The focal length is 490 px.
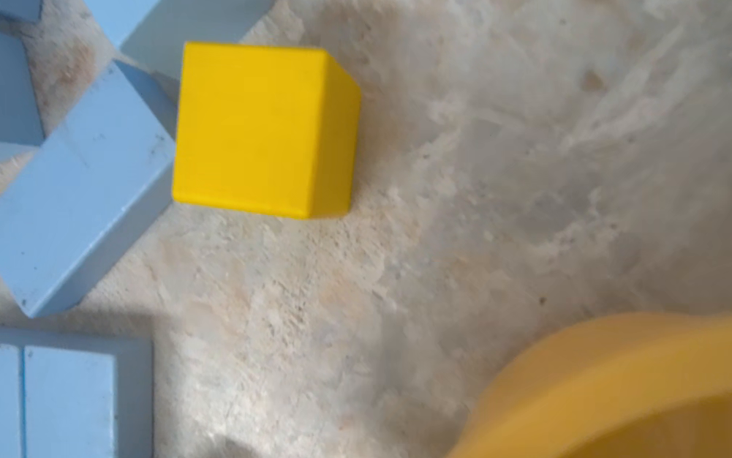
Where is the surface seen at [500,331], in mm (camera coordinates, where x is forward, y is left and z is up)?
(115, -31, -22)

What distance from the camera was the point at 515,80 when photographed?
112mm

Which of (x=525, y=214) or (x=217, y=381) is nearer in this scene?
(x=525, y=214)

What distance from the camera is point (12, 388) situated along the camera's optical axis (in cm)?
13.1

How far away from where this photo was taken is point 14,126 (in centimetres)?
13.4

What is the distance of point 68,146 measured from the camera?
12.3 centimetres

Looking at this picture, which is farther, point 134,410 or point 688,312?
point 134,410

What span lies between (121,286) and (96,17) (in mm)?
68

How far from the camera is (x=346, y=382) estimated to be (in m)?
0.124

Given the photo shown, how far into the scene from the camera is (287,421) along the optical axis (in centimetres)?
12.9

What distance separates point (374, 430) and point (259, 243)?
0.053m

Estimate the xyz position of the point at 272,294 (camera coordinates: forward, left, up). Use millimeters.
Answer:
(128, 24, -16)

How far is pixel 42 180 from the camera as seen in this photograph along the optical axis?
0.410 ft

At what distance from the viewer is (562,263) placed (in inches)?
4.36

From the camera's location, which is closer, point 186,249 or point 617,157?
point 617,157

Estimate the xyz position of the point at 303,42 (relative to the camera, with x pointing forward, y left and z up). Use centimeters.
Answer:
(12.4, 1.6, 4.4)

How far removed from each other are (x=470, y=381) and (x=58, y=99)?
13.5 centimetres

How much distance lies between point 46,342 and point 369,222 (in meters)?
0.092

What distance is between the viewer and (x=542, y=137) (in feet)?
0.364

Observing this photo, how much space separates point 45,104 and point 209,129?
3.07 inches

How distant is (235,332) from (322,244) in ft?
0.108
